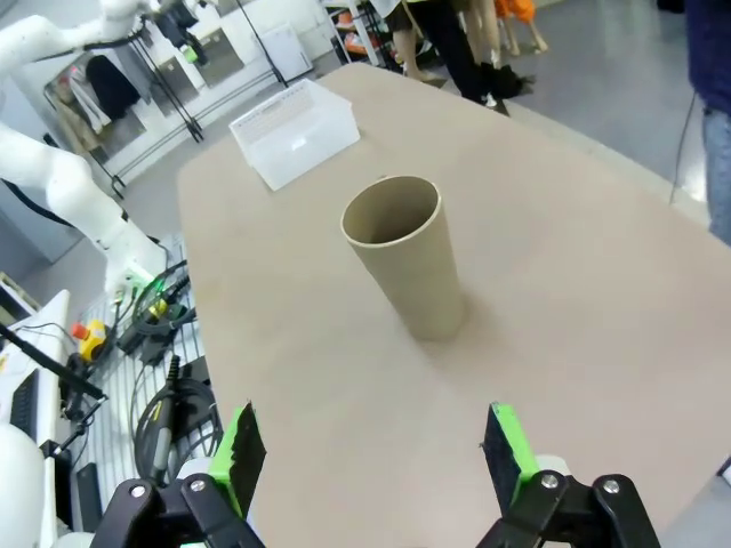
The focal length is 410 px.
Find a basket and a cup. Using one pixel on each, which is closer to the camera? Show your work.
Basket: pixel (265, 166), depth ≈ 67.8 cm
Cup: pixel (406, 255), depth ≈ 31.6 cm
Depths: 31.6 < 67.8
Closer to the camera: cup
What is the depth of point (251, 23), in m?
3.25
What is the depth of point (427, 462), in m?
0.35
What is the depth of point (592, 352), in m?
0.35
